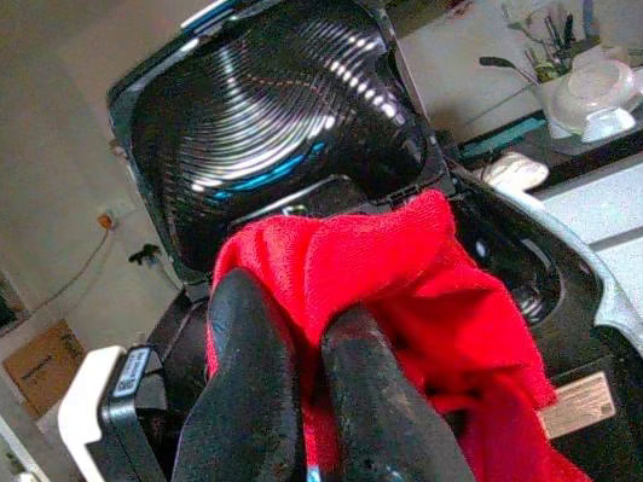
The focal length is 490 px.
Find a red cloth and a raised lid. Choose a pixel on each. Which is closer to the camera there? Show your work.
Red cloth: pixel (420, 278), depth ≈ 9.7 cm
Raised lid: pixel (285, 108), depth ≈ 74.3 cm
Depths: 9.7 < 74.3
Closer to the camera: red cloth
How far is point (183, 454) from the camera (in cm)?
6.2
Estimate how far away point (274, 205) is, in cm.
79.0
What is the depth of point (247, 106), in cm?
75.7
